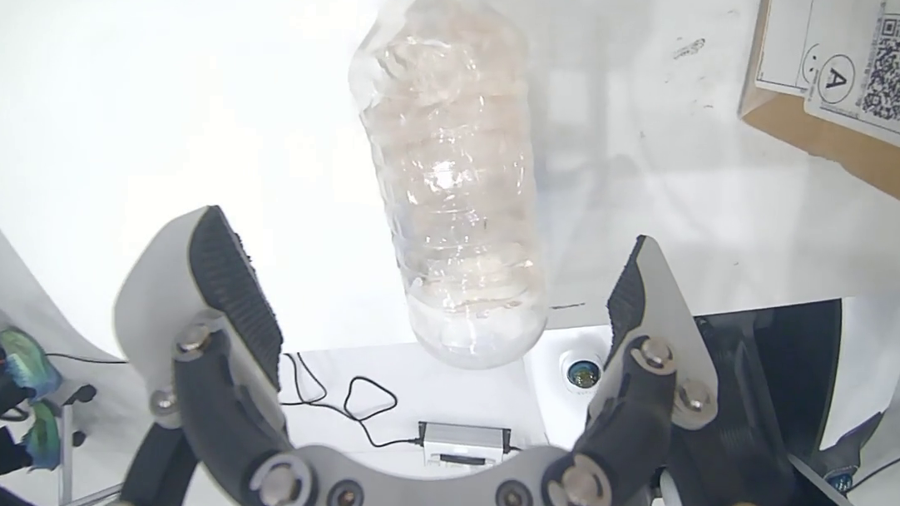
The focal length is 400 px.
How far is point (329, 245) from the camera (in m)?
0.231
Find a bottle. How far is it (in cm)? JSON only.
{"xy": [450, 149], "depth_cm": 14.2}
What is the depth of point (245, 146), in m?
0.208
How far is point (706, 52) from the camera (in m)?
0.159
